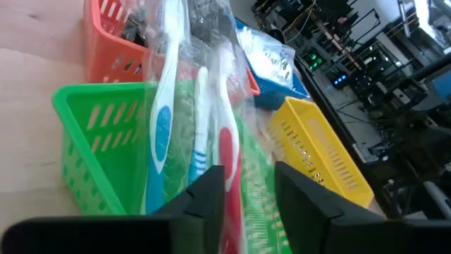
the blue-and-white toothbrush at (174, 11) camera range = 163 mm
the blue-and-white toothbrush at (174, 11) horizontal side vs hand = Left
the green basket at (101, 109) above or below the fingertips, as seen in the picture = Above
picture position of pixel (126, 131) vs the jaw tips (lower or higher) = Higher
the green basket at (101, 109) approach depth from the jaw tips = 16 mm
